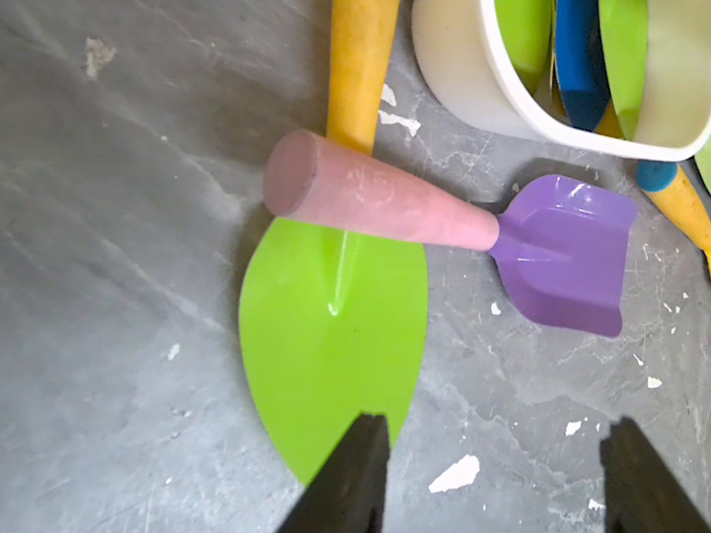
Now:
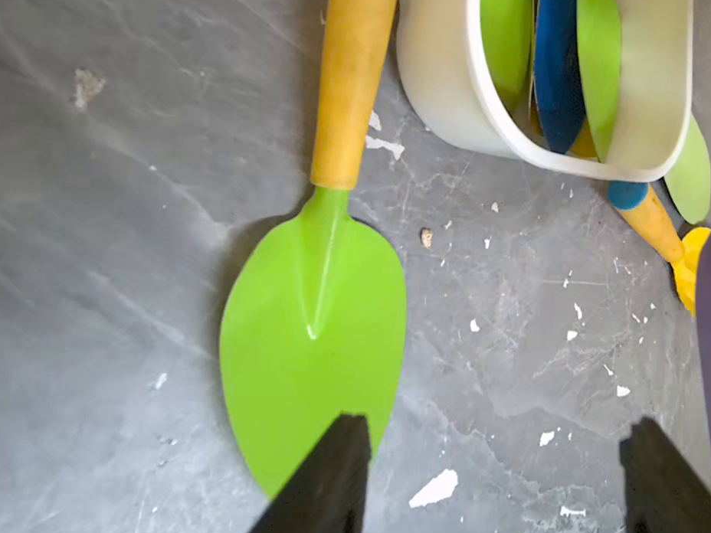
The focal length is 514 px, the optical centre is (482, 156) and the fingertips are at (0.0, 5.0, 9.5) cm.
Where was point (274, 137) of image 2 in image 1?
[285, 110]
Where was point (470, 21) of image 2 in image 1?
out of view
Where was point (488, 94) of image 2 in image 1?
[504, 68]
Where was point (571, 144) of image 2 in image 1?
[595, 124]
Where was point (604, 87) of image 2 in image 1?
[629, 66]
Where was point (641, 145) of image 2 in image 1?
[670, 124]
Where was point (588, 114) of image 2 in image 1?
[613, 94]
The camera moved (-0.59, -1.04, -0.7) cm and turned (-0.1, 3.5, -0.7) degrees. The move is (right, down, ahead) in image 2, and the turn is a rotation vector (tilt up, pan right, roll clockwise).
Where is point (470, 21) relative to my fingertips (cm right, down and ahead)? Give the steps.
Same point in image 1: out of view, so can't triangulate
Estimated depth ≈ 17.1 cm
Right of the camera ≈ -0.4 cm
Down from the camera ≈ -4.2 cm
From the fingertips = (right, down, depth) − fingertips = (-0.4, -4.2, 17.1) − (0.0, 5.0, 9.5) = (-0.4, -9.2, 7.6) cm
Between the fingers? no
